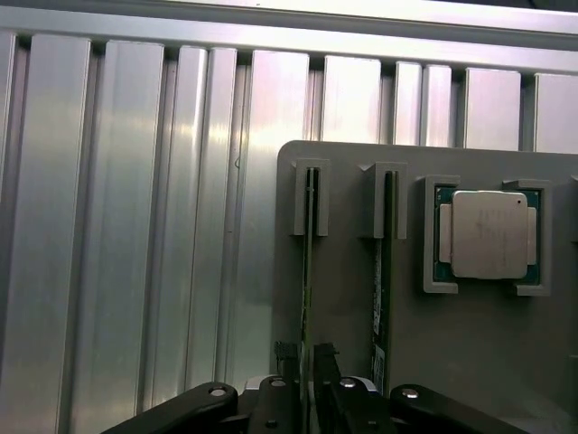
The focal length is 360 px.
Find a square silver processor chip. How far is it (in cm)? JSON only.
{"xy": [489, 219], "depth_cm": 17.2}
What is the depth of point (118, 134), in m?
0.189
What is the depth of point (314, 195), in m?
0.164
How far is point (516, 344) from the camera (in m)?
0.184
